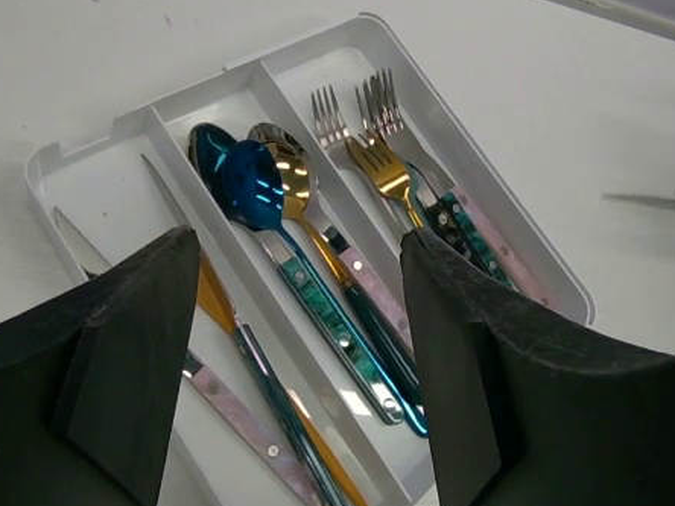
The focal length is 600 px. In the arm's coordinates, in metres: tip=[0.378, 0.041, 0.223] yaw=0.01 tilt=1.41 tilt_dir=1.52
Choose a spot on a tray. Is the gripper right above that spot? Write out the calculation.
Tray: at (98, 183)
Going straight down, the gripper lands at: (182, 378)
Offset right in the image: about -0.061 m
Offset up in the image: about 0.105 m
Image right, in the arm's axes = (cos(yaw), sin(yaw)) = (cos(0.01), sin(0.01)) = (1.000, 0.010)
Image up, in the arm's axes = (-sin(yaw), cos(yaw)) = (-0.010, 1.000)
Move = offset right * image right + offset up * image up = -0.061 * (1.000, 0.010) + 0.105 * (-0.010, 1.000) = (-0.062, 0.104) m
Target = tip + move = (0.378, 0.041) + (-0.062, 0.104) = (0.316, 0.145) m
Distance to move = sqrt((-0.062)^2 + 0.104^2) = 0.121 m
Lined up (within 0.02 m)? 0.121 >= 0.02, so no
